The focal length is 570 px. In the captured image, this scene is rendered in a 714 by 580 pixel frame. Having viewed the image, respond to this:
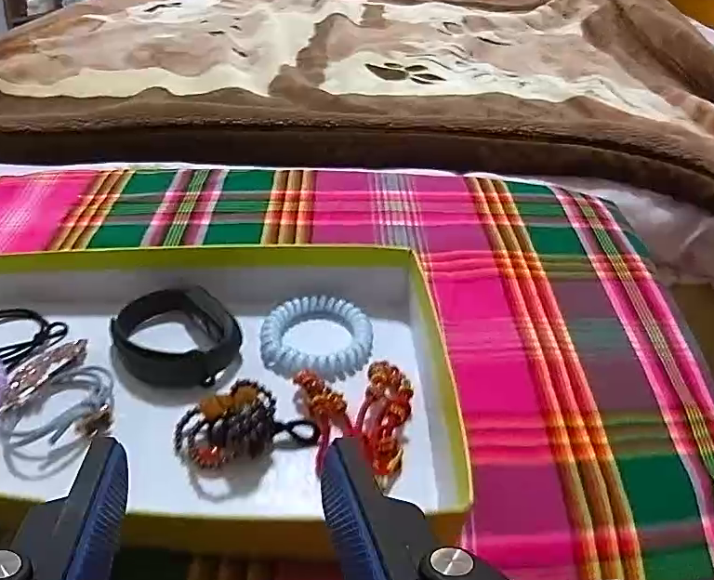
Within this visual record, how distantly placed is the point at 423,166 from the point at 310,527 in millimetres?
422

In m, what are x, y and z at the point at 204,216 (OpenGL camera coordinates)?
(-0.099, 0.049, -0.368)

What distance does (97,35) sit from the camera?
104.0 centimetres

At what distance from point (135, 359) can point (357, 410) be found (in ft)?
0.326

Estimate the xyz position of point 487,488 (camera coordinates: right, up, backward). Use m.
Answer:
(0.054, -0.076, -0.213)

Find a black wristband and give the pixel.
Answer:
(174,336)

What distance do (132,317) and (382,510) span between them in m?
0.210

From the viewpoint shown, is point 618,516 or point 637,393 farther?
point 637,393

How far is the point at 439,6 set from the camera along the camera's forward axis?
1432 mm

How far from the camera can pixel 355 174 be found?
419mm

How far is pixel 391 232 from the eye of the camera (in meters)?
0.360

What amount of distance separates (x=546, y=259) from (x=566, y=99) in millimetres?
555

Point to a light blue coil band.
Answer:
[315, 336]

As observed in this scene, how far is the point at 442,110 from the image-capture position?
2.221 ft

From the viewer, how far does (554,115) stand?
0.712 meters

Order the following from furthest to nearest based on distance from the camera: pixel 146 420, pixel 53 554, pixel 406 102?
pixel 406 102 → pixel 146 420 → pixel 53 554

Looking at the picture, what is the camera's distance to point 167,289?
0.285 m

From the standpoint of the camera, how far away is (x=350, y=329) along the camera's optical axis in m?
0.280

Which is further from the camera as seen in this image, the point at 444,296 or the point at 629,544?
the point at 444,296
